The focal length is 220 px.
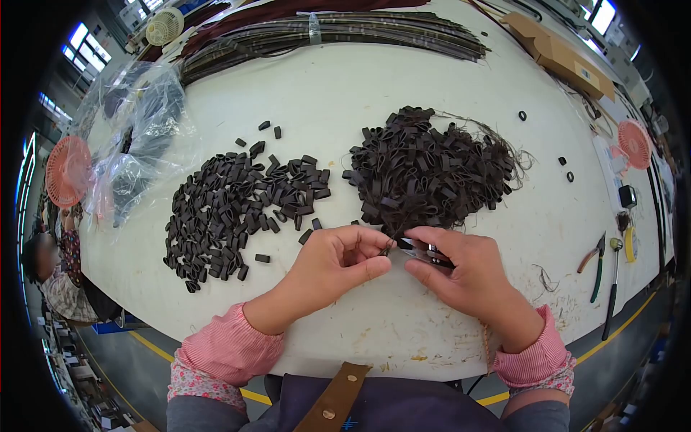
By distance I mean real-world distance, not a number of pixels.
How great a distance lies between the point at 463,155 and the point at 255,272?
326mm

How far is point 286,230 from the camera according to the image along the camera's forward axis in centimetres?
29.0

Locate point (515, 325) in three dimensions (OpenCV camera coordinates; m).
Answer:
(0.174, 0.111, 0.174)

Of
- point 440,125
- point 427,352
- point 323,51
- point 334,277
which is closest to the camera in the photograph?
point 334,277

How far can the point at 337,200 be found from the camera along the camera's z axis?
29.3 centimetres

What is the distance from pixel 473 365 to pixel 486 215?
21.8cm

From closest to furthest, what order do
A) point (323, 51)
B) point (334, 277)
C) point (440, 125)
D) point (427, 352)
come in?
point (334, 277)
point (427, 352)
point (440, 125)
point (323, 51)

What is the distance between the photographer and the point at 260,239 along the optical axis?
0.289m

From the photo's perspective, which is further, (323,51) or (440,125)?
(323,51)

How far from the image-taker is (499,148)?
27.6 centimetres

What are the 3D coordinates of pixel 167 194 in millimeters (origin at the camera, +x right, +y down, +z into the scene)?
(-366, -59, 310)

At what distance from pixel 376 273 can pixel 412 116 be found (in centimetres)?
23.8

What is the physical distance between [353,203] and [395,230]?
7.6cm

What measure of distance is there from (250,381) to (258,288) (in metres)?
0.184

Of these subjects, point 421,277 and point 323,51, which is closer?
point 421,277

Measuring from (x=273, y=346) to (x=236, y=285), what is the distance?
0.372ft

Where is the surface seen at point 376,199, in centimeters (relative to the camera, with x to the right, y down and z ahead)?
(2.4, -3.0, 26.4)

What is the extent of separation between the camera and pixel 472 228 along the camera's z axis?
0.277 metres

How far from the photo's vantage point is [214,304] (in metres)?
0.269

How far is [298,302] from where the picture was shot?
19.4 cm

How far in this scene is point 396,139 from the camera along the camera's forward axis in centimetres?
28.5

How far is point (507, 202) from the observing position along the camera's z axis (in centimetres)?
28.3

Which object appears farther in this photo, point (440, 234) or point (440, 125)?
point (440, 125)
